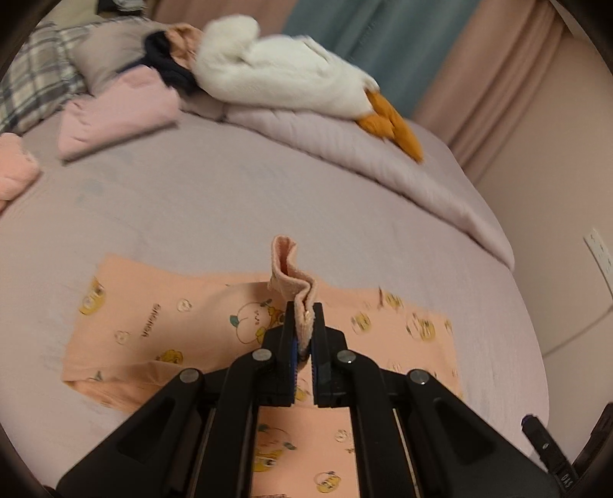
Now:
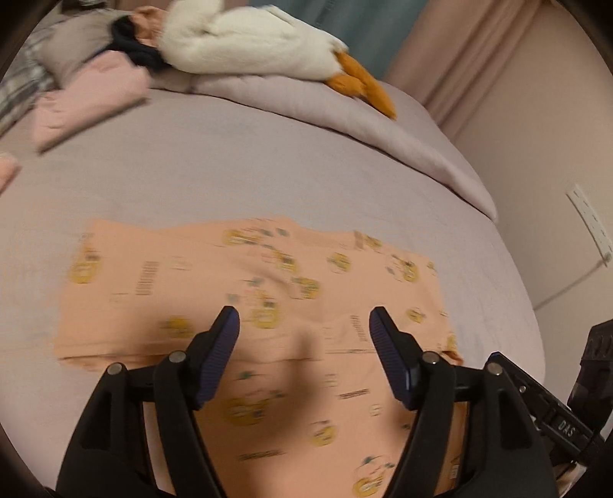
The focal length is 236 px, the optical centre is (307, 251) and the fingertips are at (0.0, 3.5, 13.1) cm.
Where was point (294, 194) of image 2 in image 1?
[321, 246]
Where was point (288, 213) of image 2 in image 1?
[315, 268]
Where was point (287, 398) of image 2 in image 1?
[297, 450]
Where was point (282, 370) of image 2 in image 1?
[295, 425]
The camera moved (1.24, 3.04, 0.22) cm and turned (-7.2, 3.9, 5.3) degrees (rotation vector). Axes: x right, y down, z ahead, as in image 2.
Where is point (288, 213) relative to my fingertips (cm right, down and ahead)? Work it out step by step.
In image 1: (315, 268)
Lens distortion: small
Corrected for the turn = (315, 268) rotated by (7.2, -3.9, -5.3) degrees = (299, 238)
Parallax in y = 238 - 213 = 25 px
Pixels from centre = 238 - 251 = -13 px
Depth = (focal length * move down - pixels from centre * move ahead) / parallax = (236 * 3.04 - (-13) * 0.22) / 25 = (717.44 - (-2.86)) / 25 = 720.3 / 25 = 28.8 cm
Right of the camera ~ -2.3 cm
Down from the camera ~ -4.8 cm
Offset = (right, down, depth) - fingertips = (-2.3, -4.8, 28.8) - (0.0, 3.5, 13.1) = (-2.3, -8.3, 15.7) cm
Between the fingers? no
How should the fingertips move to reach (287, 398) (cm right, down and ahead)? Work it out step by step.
In image 1: (297, 450)
Lens distortion: too large to triangulate
Depth ~ 16.2 cm
Right of the camera ~ -1.6 cm
Down from the camera ~ 11.8 cm
Offset = (right, down, depth) - fingertips = (-1.6, 11.8, 16.2) - (0.0, 3.5, 13.1) = (-1.6, 8.3, 3.1) cm
Between the fingers? no
